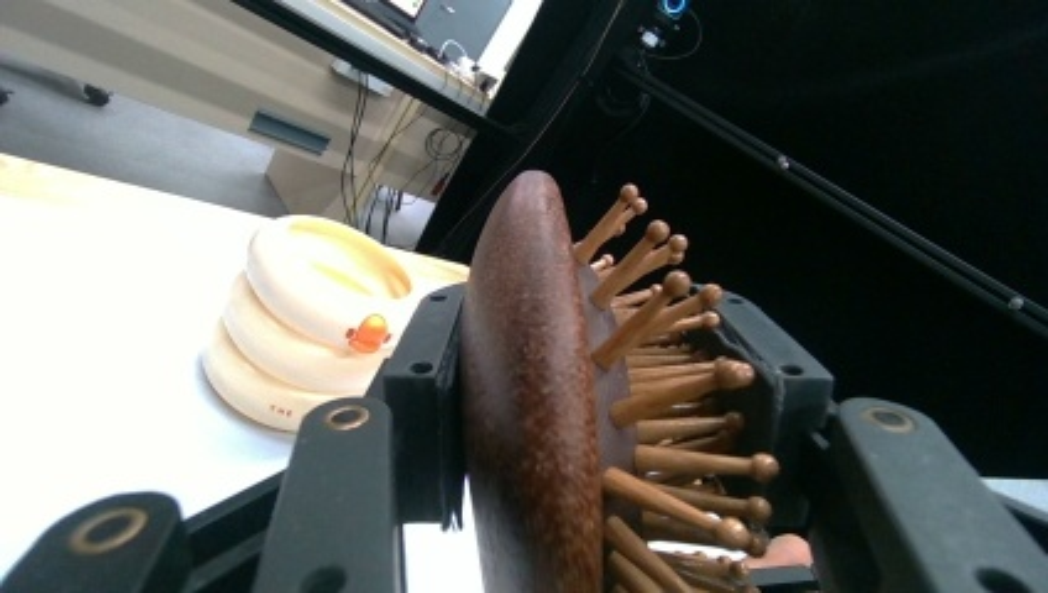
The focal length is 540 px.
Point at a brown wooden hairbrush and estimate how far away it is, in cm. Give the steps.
Position in the image: (626, 492)
Edges: (463, 383), (752, 378)
Size in pixels = sqrt((752 - 463)^2 + (383 - 378)^2) = 289 px
Physical size: about 4.5 cm
Distance from the camera = focal length * physical size / size in pixels = 540 * 4.5 / 289 = 8.4 cm
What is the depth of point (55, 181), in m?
0.394
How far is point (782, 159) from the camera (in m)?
1.158
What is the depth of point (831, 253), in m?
1.154
